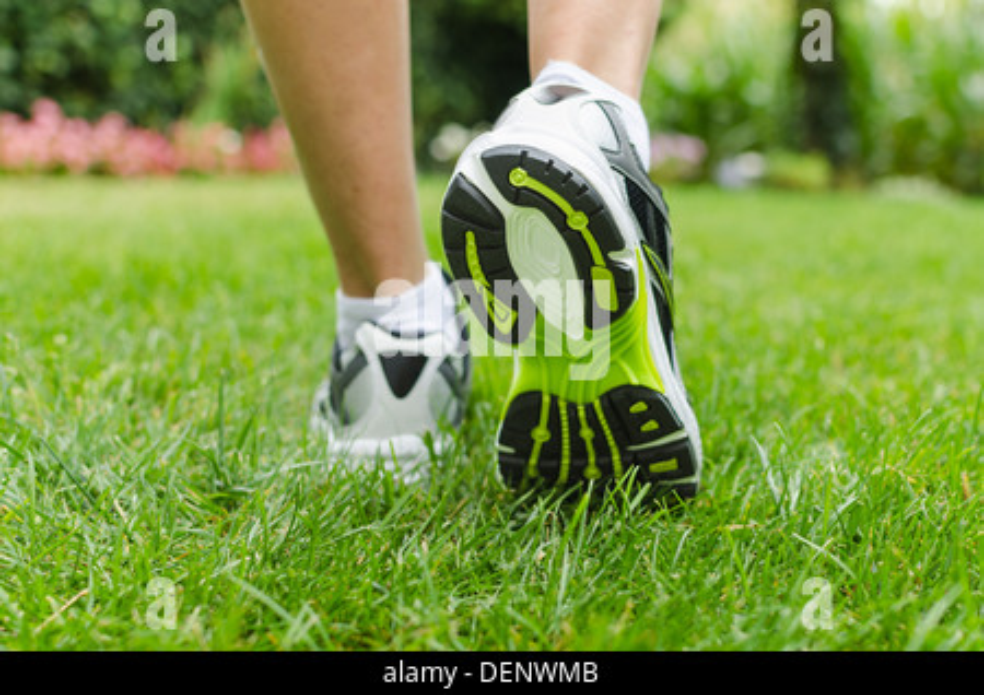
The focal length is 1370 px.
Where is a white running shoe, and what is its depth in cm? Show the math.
Position in the image: (574, 293)
Edge pixels: (530, 88), (617, 477)
Apparent span = sqrt((617 - 530)^2 + (477 - 88)^2) = 399 px
Physical span: about 19.0 cm
Distance = focal length * physical span / apparent span = 1370 * 19.0 / 399 = 65.2 cm
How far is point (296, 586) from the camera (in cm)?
60.9
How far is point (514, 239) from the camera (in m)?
0.639
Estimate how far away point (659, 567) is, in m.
0.643
